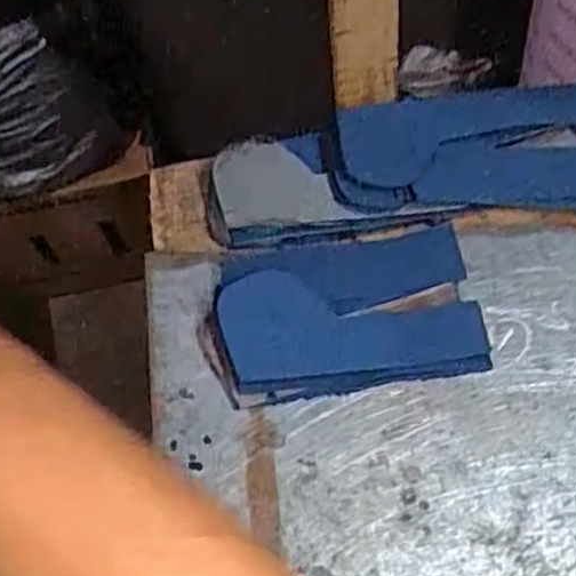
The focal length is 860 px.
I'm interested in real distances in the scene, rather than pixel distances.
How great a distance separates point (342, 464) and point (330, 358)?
0.189ft

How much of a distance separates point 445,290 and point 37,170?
3.229 feet

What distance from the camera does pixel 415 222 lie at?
503 mm

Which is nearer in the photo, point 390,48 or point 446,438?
point 446,438

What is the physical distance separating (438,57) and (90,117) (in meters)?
0.52

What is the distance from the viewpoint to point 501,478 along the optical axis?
428mm

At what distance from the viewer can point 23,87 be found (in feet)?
3.87

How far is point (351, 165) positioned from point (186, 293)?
122 millimetres

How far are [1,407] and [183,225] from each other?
274 millimetres

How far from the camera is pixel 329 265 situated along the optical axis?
1.600ft

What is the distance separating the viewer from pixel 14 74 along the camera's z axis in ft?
3.81

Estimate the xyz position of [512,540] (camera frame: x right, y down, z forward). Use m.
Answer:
(0.110, 0.124, 0.412)

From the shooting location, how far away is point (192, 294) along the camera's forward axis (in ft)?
1.63

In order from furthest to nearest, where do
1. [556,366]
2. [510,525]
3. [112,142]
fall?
[112,142] > [556,366] > [510,525]

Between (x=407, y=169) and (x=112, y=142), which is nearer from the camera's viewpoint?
(x=407, y=169)

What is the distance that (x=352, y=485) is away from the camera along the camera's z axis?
0.43 metres

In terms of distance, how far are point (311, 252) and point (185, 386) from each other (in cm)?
10.6

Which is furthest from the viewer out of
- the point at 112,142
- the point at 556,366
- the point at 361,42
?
the point at 112,142

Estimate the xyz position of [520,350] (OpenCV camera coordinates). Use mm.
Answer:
(127, 34, 463)

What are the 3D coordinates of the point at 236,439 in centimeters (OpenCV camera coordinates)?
(-2.7, 8.0, 44.9)

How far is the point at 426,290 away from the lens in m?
0.48

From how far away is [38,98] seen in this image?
1.21 m

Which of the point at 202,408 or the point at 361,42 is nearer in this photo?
the point at 202,408
